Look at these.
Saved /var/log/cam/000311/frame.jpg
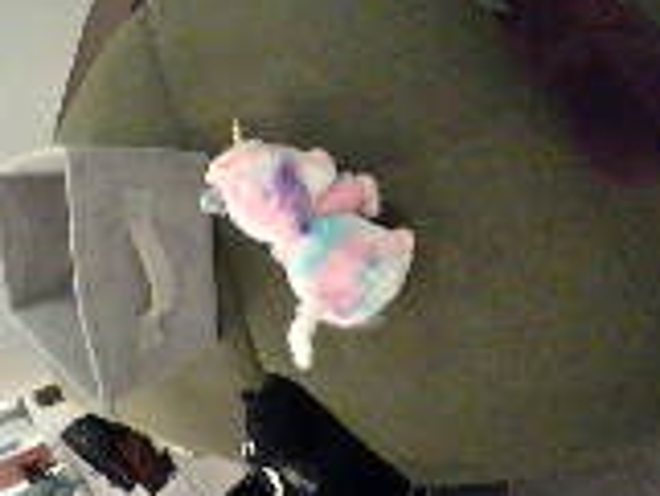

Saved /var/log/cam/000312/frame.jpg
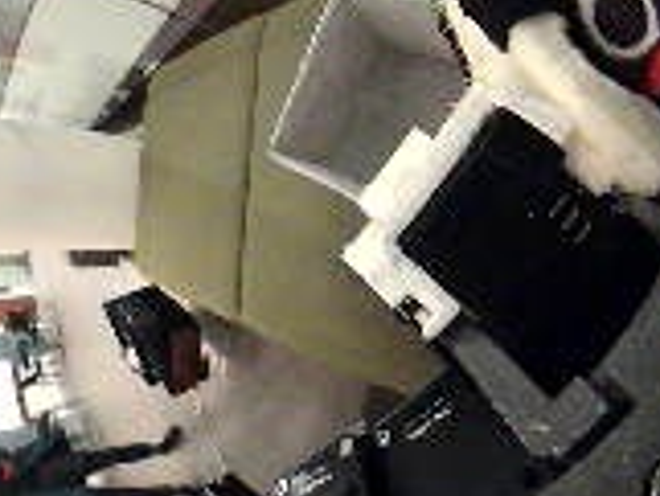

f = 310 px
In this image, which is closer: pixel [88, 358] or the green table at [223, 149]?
Of pixel [88, 358] and the green table at [223, 149], the lower depth value goes to the green table at [223, 149].

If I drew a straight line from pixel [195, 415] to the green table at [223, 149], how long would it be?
The estimated distance from the green table at [223, 149] to pixel [195, 415] is 1.557 metres.

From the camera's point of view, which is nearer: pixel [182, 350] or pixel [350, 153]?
From the camera's viewpoint, the closer of pixel [182, 350] and pixel [350, 153] is pixel [350, 153].

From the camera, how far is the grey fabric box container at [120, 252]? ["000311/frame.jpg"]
Looking through the camera, the grey fabric box container at [120, 252] is about 0.221 metres away.

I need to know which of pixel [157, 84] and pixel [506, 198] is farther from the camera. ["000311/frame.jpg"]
Depth comparison of pixel [157, 84] and pixel [506, 198]: the farther is pixel [157, 84].

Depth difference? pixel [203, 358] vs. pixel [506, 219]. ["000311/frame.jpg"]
Pixel [203, 358] sits deeper in the scene than pixel [506, 219], by 0.164 metres.

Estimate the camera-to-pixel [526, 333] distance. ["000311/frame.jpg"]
Measured from the camera, pixel [526, 333] is 0.219 metres away.

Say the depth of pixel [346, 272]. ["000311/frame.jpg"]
From where the picture was taken, pixel [346, 272] is about 0.172 metres away.

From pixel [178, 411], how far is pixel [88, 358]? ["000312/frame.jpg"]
The straight-line distance between pixel [178, 411] and pixel [88, 358] is 2.091 metres.

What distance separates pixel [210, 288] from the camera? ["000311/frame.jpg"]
Measured from the camera, pixel [210, 288] is 0.332 metres away.

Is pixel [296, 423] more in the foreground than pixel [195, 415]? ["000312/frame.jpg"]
yes

